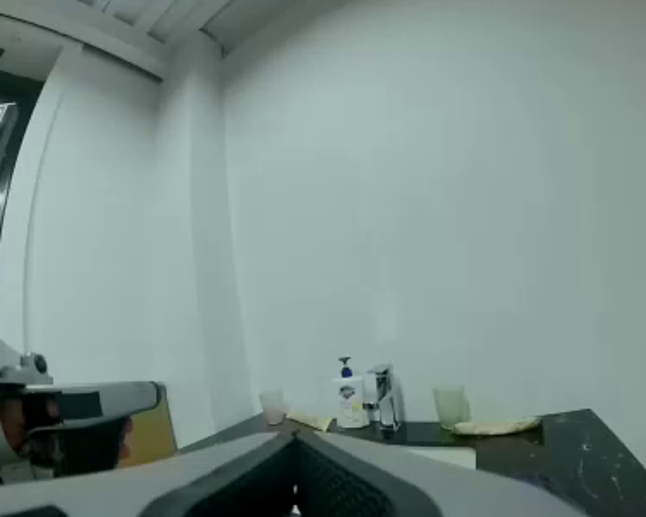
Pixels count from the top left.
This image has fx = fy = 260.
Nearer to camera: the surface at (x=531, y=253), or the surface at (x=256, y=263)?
the surface at (x=531, y=253)
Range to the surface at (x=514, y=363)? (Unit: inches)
approximately 21.3 in
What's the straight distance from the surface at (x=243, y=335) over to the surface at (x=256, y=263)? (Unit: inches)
approximately 11.5 in
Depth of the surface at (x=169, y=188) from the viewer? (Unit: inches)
approximately 40.2 in
